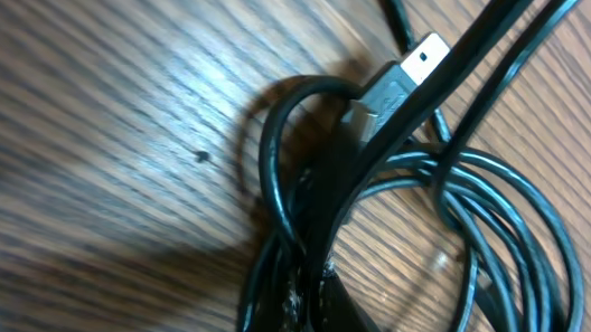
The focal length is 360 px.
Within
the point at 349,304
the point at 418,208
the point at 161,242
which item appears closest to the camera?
the point at 349,304

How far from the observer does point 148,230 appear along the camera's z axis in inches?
3.57

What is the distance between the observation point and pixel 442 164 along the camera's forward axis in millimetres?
114

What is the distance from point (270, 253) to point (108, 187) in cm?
4.5

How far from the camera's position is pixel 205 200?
0.096 meters

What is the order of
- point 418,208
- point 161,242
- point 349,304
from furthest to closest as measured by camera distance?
point 418,208, point 161,242, point 349,304

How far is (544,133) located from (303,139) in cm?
13.1

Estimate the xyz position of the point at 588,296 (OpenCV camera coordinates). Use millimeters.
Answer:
(184, 82, 218)

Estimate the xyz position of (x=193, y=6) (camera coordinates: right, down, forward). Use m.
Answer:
(-0.024, -0.038, 0.086)

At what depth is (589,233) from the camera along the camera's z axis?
0.205 meters

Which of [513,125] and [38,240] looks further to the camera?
[513,125]

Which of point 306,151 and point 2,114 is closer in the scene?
point 2,114

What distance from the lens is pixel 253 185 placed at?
0.101m

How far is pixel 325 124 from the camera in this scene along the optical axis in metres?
0.108

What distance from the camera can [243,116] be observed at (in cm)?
9.7

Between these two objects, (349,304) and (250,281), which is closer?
(349,304)

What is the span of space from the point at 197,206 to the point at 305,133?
0.117 feet

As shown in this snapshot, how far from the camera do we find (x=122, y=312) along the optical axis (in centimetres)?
9.1

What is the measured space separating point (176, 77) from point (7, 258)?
2.05 inches

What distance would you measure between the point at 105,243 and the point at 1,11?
5.1 centimetres

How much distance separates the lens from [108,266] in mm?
88

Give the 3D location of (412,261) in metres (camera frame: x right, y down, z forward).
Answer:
(0.044, 0.036, 0.137)

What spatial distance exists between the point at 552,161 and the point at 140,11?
0.619 feet
